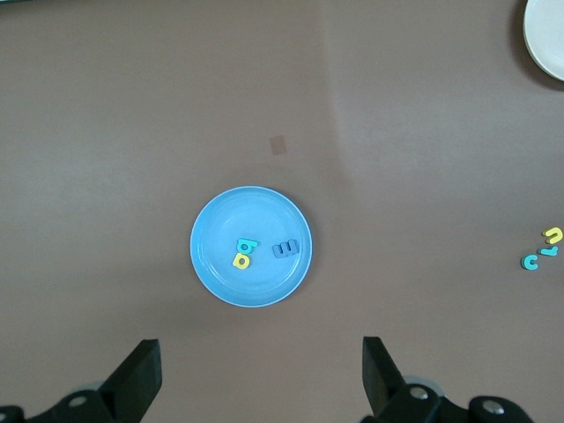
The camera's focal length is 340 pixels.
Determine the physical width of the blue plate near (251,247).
7.8 inches

